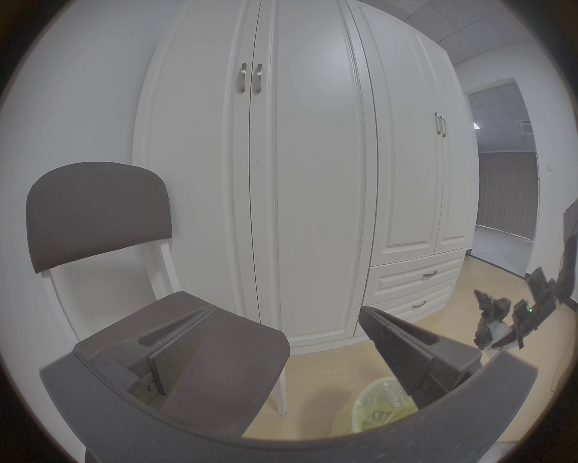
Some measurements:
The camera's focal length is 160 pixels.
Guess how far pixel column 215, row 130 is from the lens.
Approximately 36 centimetres
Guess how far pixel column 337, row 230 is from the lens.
Approximately 47 centimetres
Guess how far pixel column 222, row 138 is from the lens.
Approximately 37 centimetres
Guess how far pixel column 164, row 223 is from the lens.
Approximately 36 centimetres
